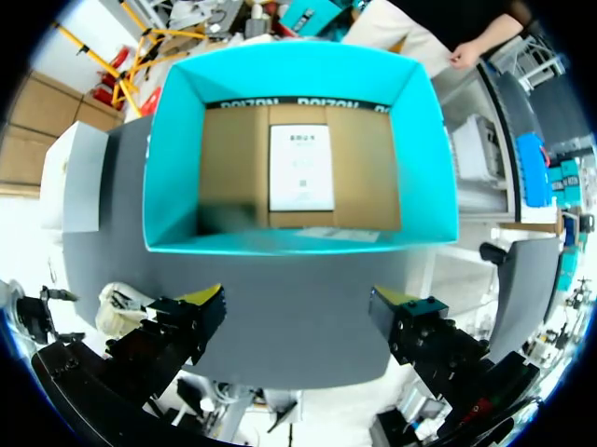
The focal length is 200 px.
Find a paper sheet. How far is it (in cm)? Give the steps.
Position in the image: (300, 168)
Edge pixels: (269, 168), (332, 166)
Span in pixels = √((332 - 269)² + (168 - 166)²) = 63 px
Actual span ≈ 11.2 cm
Depth = focal length × actual span / span in pixels = 200 × 11.2 / 63 = 35.6 cm
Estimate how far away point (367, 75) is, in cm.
25.0
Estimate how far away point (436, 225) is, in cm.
23.7
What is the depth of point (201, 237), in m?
0.277
